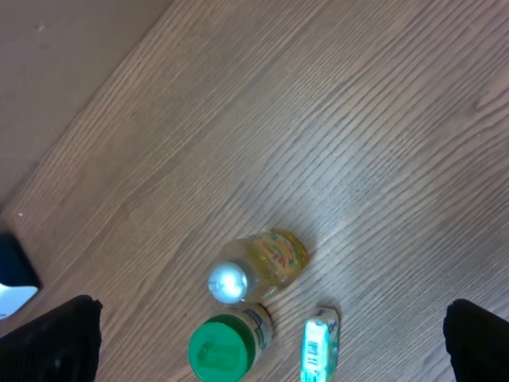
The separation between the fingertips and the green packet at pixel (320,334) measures 27.6 cm.
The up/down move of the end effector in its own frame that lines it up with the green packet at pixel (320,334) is 20.4 cm down.
